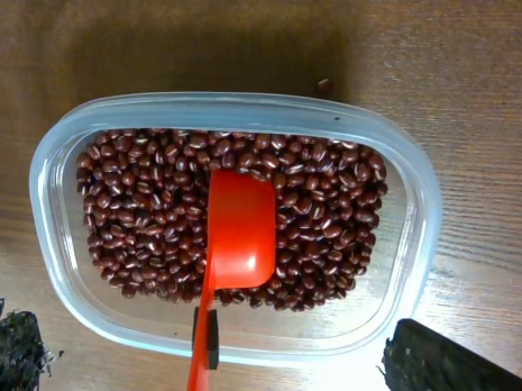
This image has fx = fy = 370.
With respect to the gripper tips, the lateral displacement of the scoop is 0.9 centimeters right.
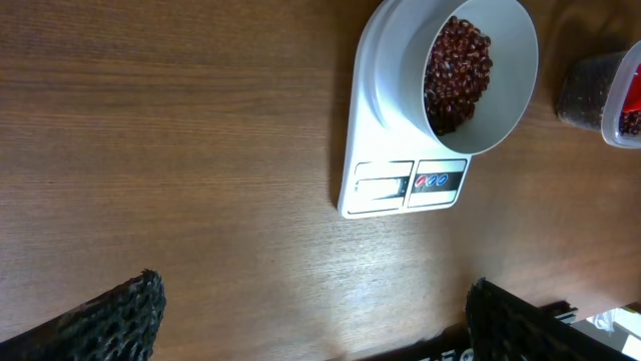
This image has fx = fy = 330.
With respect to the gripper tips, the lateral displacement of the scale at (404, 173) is 8.5 centimeters right.
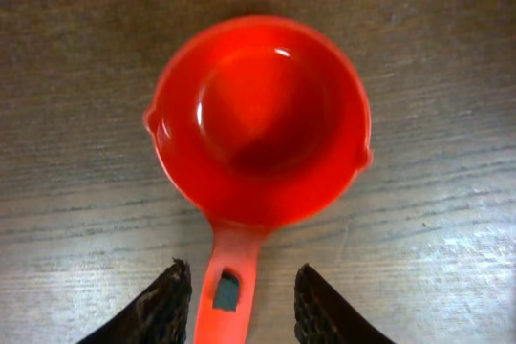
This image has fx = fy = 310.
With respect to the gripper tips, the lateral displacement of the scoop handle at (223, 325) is 0.9 centimeters left.
